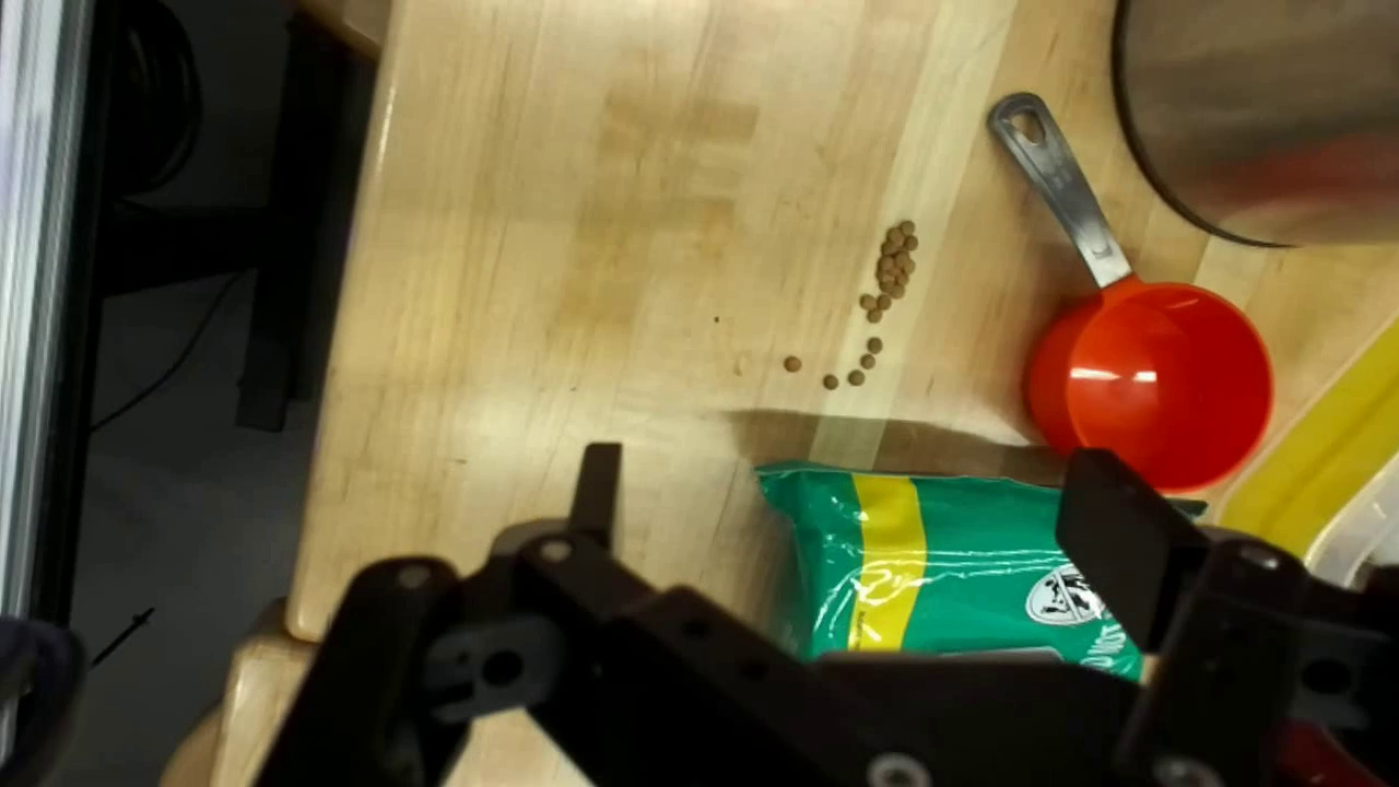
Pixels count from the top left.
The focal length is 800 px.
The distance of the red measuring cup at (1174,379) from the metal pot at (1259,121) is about 4 inches.
